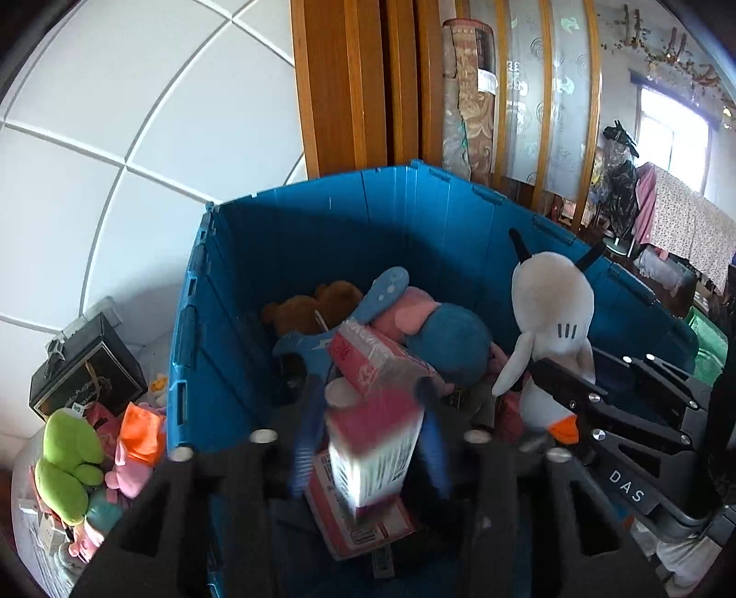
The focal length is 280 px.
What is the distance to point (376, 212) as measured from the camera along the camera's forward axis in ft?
1.72

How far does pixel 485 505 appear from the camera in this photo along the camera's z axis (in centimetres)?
5.1

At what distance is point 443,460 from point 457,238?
410 mm

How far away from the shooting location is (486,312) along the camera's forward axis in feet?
1.34

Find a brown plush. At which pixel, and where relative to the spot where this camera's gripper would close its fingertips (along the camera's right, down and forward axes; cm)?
(318,303), offset (-8.6, -4.8, 36.4)

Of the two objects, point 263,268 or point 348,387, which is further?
point 263,268

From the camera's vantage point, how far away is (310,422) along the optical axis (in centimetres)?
9.0

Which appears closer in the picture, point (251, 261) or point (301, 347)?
point (301, 347)

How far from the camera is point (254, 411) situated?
230 millimetres

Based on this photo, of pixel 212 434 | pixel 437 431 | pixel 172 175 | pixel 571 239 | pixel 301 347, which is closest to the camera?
pixel 437 431

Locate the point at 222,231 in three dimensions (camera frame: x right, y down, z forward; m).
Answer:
(-0.220, -0.121, 0.378)

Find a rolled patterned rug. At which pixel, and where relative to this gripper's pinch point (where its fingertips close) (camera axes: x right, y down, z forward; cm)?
[468,92], offset (37.2, -83.2, 62.6)

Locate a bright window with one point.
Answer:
[671, 137]

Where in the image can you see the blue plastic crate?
(239, 294)

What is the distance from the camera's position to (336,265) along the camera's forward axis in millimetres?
551

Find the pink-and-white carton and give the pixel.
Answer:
[368,455]

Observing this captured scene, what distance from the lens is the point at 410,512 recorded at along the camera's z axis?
221 millimetres

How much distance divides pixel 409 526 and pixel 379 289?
27.8cm

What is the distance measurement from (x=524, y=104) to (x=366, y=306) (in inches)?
48.74

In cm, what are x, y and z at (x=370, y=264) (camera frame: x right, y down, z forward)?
(0.7, -9.6, 58.5)

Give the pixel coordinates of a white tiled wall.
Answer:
(137,137)

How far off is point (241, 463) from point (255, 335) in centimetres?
32.5

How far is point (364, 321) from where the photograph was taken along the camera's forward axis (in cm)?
34.9
